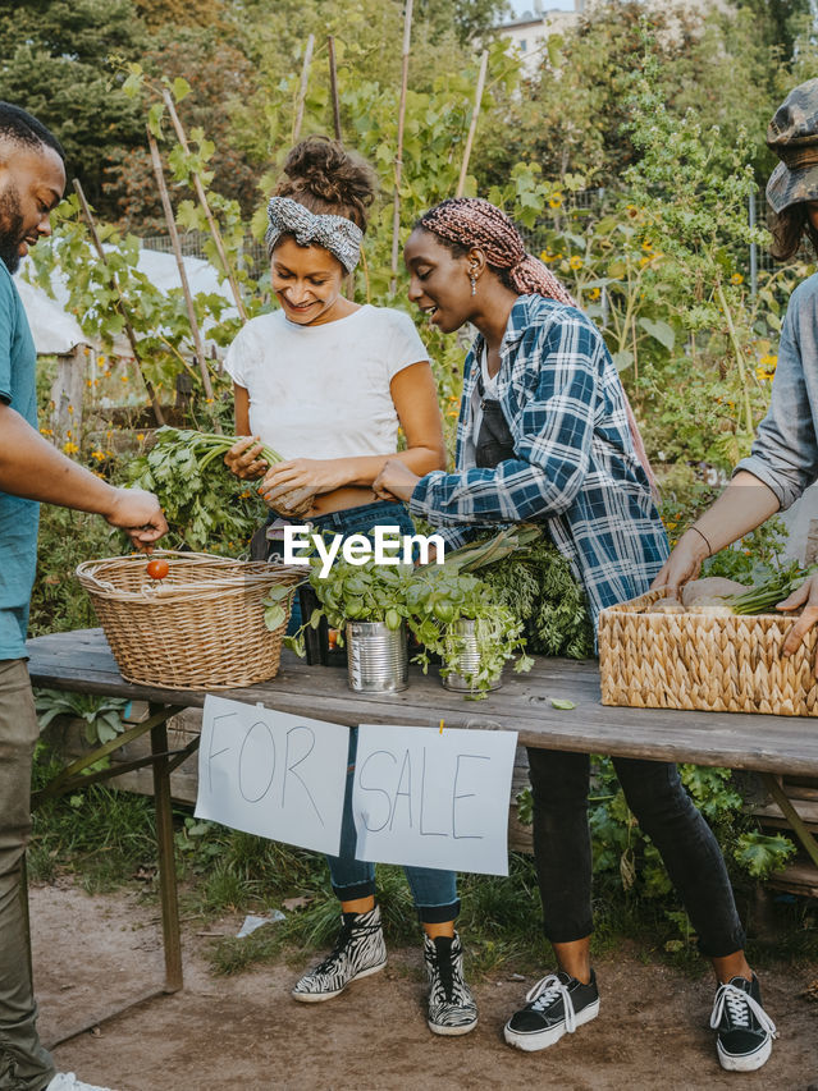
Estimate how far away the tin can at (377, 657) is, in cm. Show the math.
Endpoints: (377, 622), (377, 694)
Physical span ~ 13.8 cm
Apparent span = 694 - 622 = 72 px
Focal length ~ 1190 px
Distance = focal length * physical span / apparent span = 1190 * 13.8 / 72 = 228.1 cm
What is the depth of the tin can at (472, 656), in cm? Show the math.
Endpoints: (474, 619), (474, 695)
Physical span ~ 14.1 cm
Apparent span = 695 - 619 = 76 px
Distance = focal length * physical span / apparent span = 1190 * 14.1 / 76 = 220.8 cm
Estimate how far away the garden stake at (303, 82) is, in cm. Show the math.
Endpoints: (311, 34), (294, 144)
Physical span ~ 39.9 cm
Apparent span = sqrt((311 - 294)**2 + (144 - 34)**2) = 111 px
Distance = focal length * physical span / apparent span = 1190 * 39.9 / 111 = 427.8 cm
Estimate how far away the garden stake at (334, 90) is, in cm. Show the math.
Endpoints: (329, 35), (338, 145)
Physical span ~ 37.1 cm
Apparent span = sqrt((338 - 329)**2 + (145 - 35)**2) = 110 px
Distance = focal length * physical span / apparent span = 1190 * 37.1 / 110 = 401.4 cm
